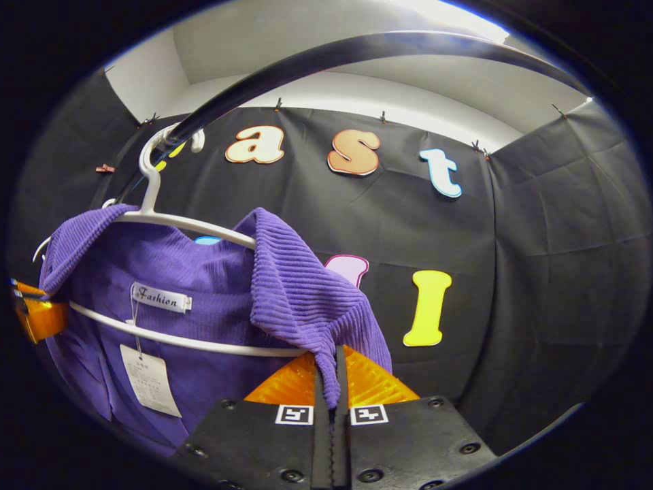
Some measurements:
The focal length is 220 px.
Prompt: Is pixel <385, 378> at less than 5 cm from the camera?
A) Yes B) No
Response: B) No

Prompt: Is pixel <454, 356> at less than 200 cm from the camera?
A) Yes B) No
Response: A) Yes

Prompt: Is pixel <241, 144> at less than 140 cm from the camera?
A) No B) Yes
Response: B) Yes

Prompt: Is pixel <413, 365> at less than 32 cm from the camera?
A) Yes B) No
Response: B) No

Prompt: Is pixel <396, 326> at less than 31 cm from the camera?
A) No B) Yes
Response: A) No

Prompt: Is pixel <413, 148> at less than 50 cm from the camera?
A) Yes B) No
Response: B) No

